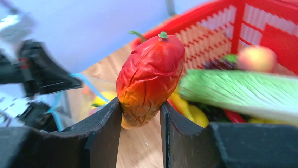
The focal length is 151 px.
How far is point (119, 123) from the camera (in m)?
0.14
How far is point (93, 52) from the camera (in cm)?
80.5
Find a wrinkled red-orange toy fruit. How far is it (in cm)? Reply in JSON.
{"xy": [151, 77], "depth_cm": 10.3}
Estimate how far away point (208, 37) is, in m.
0.42
